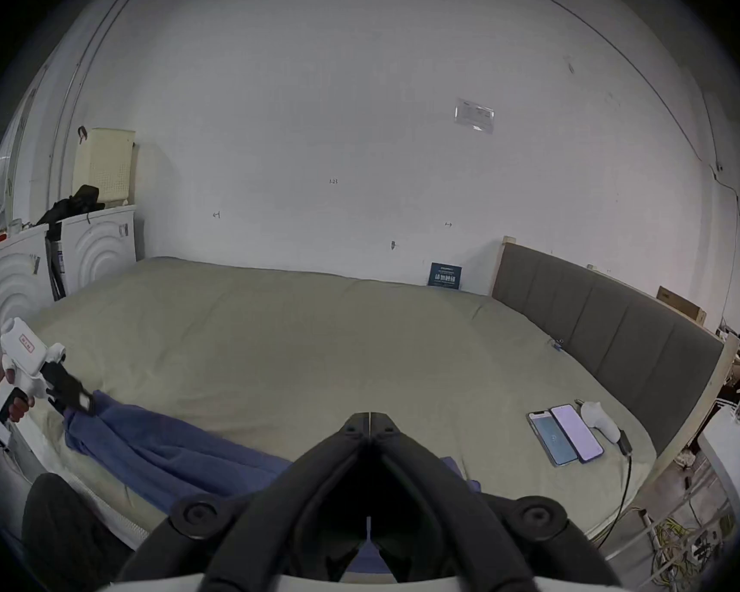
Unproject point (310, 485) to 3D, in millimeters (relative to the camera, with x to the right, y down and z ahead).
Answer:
(-17, 54, 55)

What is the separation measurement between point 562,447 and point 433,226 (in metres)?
1.098

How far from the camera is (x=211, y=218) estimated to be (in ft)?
3.699

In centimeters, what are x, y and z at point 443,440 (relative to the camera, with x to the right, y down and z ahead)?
(12.4, 24.0, 35.0)

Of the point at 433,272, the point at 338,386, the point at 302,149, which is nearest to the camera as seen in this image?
the point at 338,386

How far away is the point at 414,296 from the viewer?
41.05 inches

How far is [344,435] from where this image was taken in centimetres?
8.6

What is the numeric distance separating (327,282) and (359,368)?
62.3 cm

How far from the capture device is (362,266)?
1.255 metres

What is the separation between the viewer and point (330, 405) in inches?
15.69

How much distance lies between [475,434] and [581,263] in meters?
1.619

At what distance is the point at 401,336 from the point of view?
675mm

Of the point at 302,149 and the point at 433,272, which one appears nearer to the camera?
the point at 302,149

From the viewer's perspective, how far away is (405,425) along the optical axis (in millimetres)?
378

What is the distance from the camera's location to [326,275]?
116.6 cm

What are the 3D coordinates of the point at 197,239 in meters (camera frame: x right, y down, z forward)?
(-0.981, -0.336, 1.157)

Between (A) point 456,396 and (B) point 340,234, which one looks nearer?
(A) point 456,396

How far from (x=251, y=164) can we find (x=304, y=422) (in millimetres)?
1232

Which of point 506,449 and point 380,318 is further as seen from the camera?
point 380,318

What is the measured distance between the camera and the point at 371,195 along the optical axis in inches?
44.98

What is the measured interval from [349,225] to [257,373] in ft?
2.982

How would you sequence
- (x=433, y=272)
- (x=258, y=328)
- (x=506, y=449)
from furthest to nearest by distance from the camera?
(x=433, y=272) → (x=258, y=328) → (x=506, y=449)

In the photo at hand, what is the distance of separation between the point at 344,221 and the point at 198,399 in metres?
1.021
